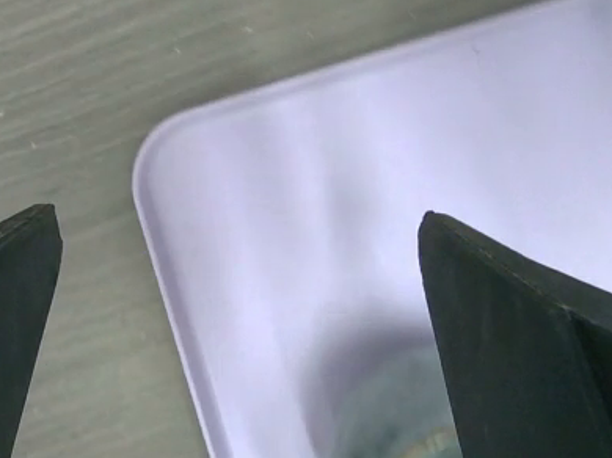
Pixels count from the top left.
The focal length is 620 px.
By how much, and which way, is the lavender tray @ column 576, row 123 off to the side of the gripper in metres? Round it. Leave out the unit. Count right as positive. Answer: 0.16
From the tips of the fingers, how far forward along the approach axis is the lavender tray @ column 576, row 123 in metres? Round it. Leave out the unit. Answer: 0.11
